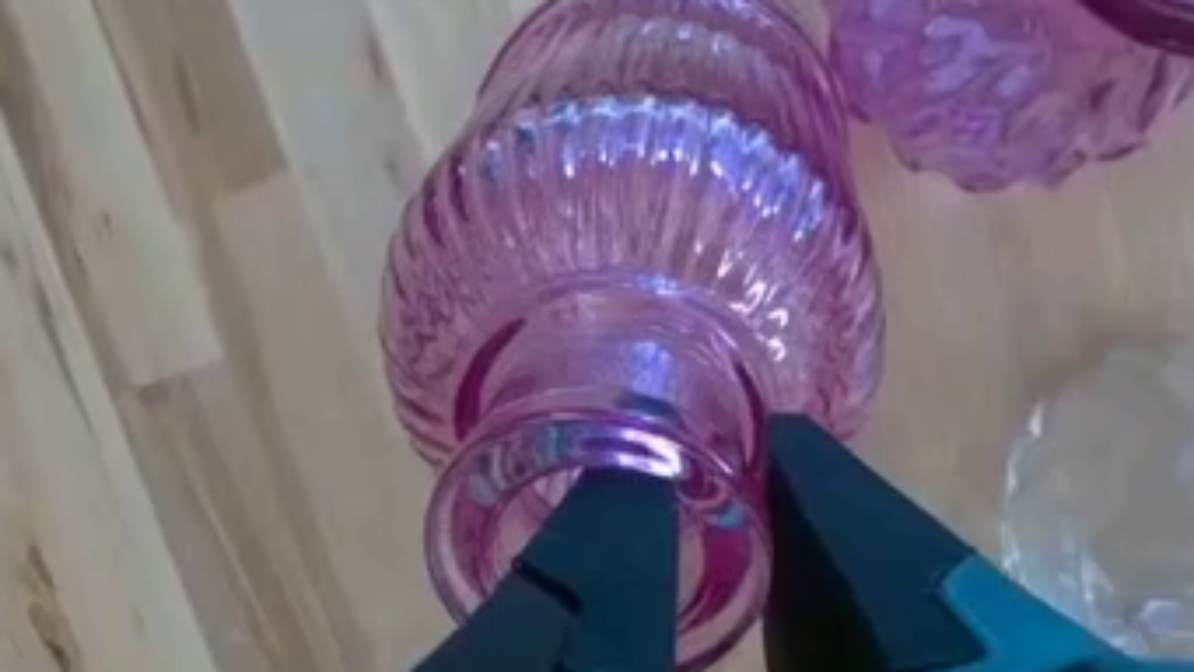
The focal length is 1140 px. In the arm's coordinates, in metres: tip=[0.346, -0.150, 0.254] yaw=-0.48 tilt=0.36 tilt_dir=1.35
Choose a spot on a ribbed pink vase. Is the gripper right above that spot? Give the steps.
Ribbed pink vase: pixel (632, 295)
Where the gripper would land: (710, 469)
Offset right in the image ≈ -0.009 m
Offset up in the image ≈ 0.017 m
Image right, in the arm's axes = (cos(yaw), sin(yaw)) = (cos(-0.48), sin(-0.48)) = (0.887, -0.462)
Image up, in the arm's axes = (-sin(yaw), cos(yaw)) = (0.462, 0.887)
Move = offset right × image right + offset up × image up = -0.009 × (0.887, -0.462) + 0.017 × (0.462, 0.887) = (0.000, 0.019) m
Target = tip + move = (0.346, -0.150) + (0.000, 0.019) = (0.346, -0.131) m
Length of the move = √(0.000² + 0.019²) = 0.019 m
Lined up (within 0.02 m)? 0.019 < 0.02, so yes
